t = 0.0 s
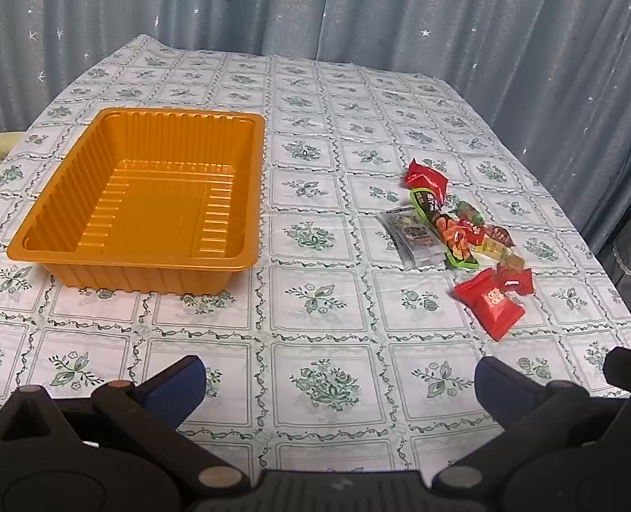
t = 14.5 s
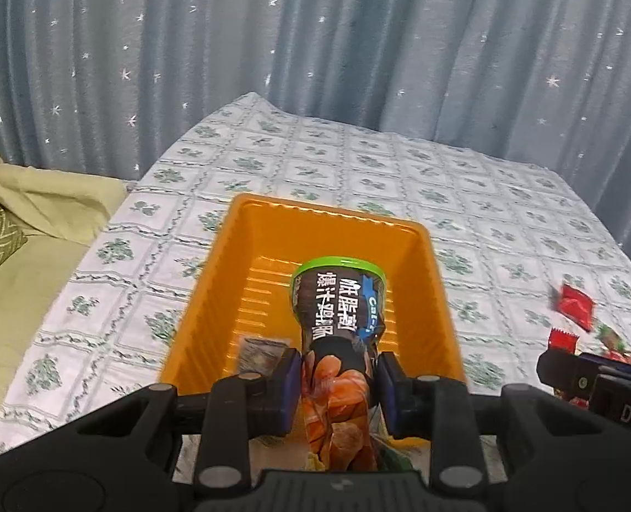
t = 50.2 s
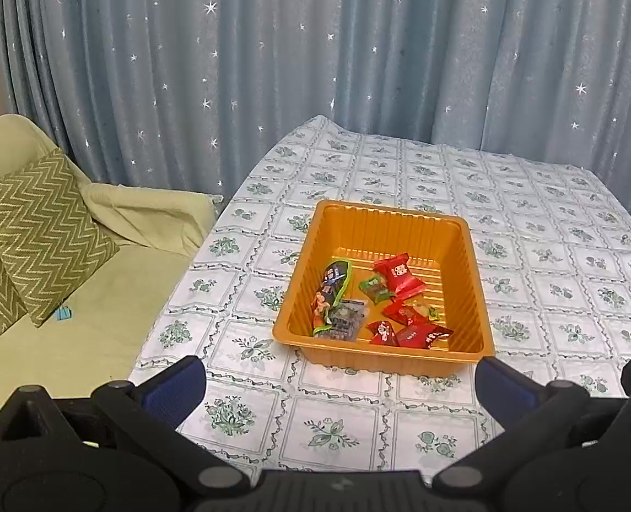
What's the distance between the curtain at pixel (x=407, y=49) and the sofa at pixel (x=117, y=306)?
99.2 cm
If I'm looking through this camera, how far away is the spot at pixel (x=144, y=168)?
124.0 cm
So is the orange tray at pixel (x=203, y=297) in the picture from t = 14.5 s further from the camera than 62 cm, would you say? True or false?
false
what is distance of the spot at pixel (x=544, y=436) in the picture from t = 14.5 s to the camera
6.6 cm
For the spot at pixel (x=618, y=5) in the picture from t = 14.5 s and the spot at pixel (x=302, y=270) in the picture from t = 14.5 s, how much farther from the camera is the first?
46.2 cm
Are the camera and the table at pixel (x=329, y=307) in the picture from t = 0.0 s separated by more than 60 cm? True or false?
false
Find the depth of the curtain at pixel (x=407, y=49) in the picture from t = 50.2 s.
94.1 cm
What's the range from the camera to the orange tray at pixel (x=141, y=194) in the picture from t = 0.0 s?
44.6 cm
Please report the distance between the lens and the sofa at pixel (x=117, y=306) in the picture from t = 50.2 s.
97.1 cm
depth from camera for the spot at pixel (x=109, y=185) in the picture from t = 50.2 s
117.8 cm
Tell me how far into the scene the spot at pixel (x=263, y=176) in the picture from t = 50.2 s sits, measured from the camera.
78.8 cm
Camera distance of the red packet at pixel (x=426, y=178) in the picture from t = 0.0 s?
52.2 cm
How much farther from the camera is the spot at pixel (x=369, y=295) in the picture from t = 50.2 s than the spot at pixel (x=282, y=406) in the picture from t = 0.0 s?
22.8 cm
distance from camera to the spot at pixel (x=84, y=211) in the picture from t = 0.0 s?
39.5 cm
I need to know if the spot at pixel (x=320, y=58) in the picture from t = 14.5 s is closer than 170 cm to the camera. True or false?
true
